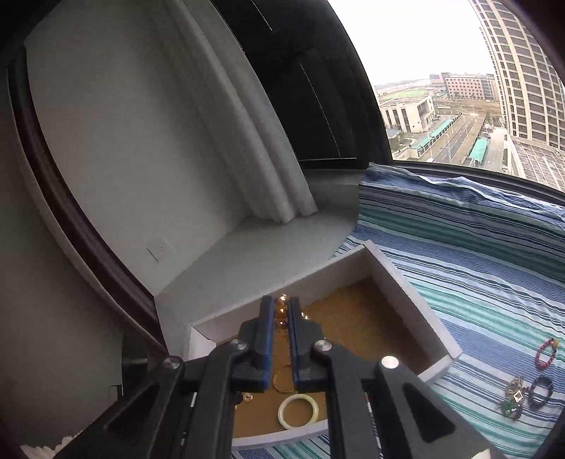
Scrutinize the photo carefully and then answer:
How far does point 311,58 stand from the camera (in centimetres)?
51.9

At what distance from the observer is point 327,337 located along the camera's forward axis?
423 mm

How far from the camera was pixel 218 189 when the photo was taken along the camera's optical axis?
3.192 ft

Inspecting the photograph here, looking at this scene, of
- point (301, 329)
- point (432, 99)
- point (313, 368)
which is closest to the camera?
point (313, 368)

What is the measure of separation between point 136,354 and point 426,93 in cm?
79.9

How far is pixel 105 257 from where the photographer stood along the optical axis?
0.70 meters

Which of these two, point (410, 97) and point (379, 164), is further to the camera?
point (379, 164)

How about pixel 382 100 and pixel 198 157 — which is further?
pixel 198 157

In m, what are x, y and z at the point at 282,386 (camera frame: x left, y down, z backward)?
(-0.006, 0.289, -0.372)

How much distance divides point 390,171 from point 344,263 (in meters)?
0.34

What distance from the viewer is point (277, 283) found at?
0.64 meters

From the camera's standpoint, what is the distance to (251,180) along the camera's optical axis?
83.5 cm

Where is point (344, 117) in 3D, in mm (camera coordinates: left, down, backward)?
(-220, -428, -627)

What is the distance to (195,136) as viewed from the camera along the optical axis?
83.3 centimetres

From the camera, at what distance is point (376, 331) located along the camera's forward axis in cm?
38.2

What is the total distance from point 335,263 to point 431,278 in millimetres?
235

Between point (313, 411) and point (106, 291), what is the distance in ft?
2.71
